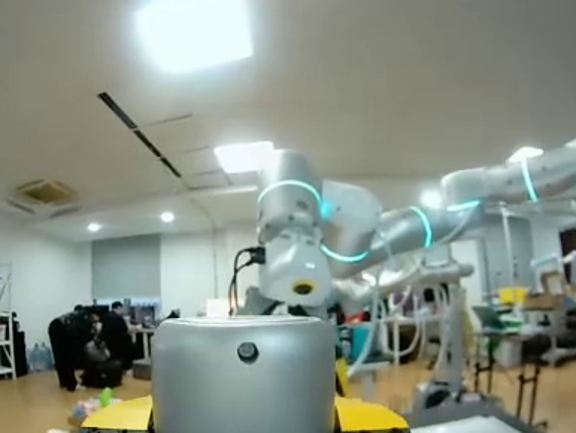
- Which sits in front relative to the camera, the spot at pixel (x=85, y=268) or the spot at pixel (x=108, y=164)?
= spot at pixel (x=108, y=164)
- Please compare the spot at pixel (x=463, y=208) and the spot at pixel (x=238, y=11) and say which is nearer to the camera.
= spot at pixel (x=463, y=208)
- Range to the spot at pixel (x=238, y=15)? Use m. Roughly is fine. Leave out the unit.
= 1.5
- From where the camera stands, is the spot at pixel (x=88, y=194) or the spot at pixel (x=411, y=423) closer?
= spot at pixel (x=411, y=423)
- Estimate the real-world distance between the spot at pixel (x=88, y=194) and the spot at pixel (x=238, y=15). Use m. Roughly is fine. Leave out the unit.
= 3.3
